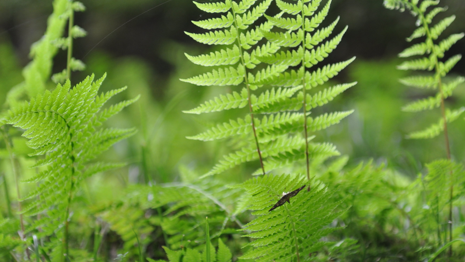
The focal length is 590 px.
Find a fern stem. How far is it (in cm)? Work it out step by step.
Position in the image: (445, 129)
Edge pixels: (418, 7), (450, 253)
Span in pixels = sqrt((450 - 418)^2 + (253 - 7)^2) = 248 px
Real span: about 20.0 cm
Distance from the camera = focal length * real span / span in pixels = 590 * 20.0 / 248 = 47.6 cm
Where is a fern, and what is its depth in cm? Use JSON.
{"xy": [306, 55], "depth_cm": 41.4}
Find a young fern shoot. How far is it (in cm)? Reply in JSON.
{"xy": [63, 147], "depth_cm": 41.9}
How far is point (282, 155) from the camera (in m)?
0.44
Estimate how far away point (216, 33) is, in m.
0.40
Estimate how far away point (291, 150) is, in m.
0.44
